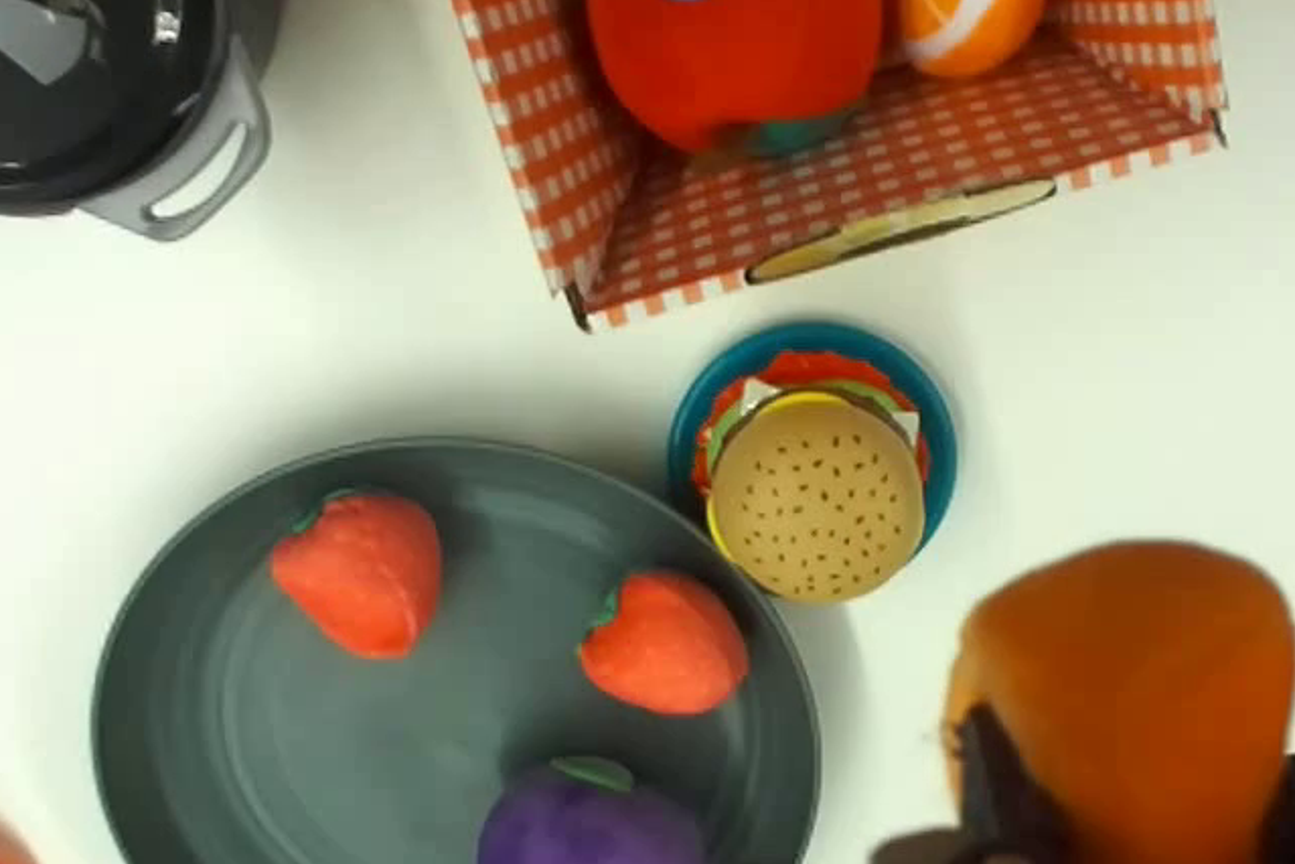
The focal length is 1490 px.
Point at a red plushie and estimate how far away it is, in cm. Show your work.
Location: (734, 15)
Opposite edges: (588, 18), (884, 18)
Apparent span = 884 - 588 = 296 px
Physical span: about 7.9 cm
Depth = focal length * physical span / apparent span = 1490 * 7.9 / 296 = 39.8 cm
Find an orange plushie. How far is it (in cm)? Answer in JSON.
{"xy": [1148, 674], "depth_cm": 14.9}
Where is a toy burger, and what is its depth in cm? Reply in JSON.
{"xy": [815, 491], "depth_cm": 46.4}
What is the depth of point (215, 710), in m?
0.53
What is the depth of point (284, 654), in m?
0.53
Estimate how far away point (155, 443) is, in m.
0.50
